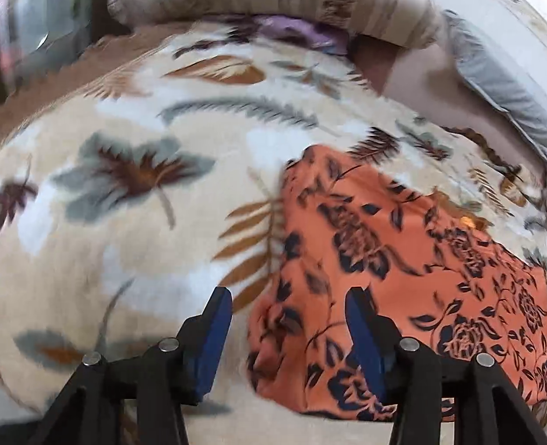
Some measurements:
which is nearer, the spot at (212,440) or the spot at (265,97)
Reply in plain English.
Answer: In the comparison between the spot at (212,440) and the spot at (265,97), the closer to the camera is the spot at (212,440).
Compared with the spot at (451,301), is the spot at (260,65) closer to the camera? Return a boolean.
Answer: False
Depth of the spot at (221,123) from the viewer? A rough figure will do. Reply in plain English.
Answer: The camera depth at the spot at (221,123) is 31 cm.
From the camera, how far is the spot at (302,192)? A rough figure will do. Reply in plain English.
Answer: From where the picture was taken, the spot at (302,192) is about 23 cm away.
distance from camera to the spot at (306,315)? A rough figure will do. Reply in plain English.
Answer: The estimated depth of the spot at (306,315) from the camera is 17 cm.
